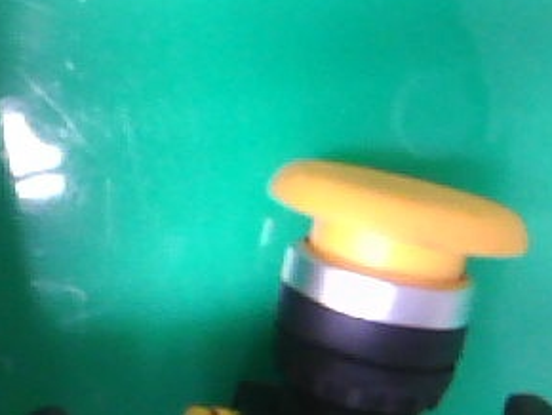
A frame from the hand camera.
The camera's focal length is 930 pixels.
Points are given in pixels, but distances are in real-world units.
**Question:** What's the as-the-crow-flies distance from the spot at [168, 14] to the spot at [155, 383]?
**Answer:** Approximately 2.2 inches

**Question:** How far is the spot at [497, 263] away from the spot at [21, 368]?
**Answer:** Approximately 3.0 inches

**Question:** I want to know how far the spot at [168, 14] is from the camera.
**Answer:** Approximately 5.6 inches

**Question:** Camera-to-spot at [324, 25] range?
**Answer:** Approximately 5.7 inches

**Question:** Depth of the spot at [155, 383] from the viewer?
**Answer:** Approximately 5.8 inches

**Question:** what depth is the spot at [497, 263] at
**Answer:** Approximately 6.0 inches

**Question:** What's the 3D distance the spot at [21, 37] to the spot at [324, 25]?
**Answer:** Approximately 1.8 inches

